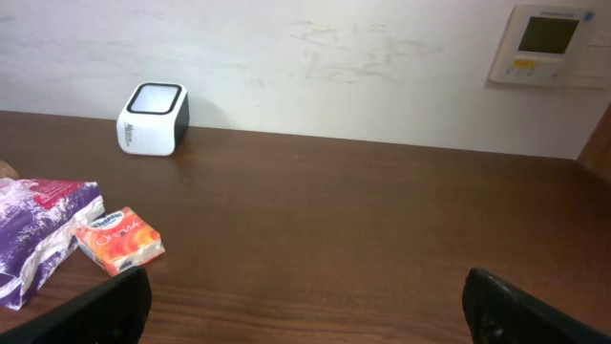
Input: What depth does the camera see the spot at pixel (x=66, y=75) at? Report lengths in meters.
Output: 0.587 m
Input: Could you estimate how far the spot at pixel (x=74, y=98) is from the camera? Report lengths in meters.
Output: 0.610 m
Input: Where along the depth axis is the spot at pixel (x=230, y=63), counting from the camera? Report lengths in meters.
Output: 0.567 m
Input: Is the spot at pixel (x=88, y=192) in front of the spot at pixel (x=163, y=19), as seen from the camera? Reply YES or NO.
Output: YES
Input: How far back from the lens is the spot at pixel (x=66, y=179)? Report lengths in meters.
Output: 0.429 m
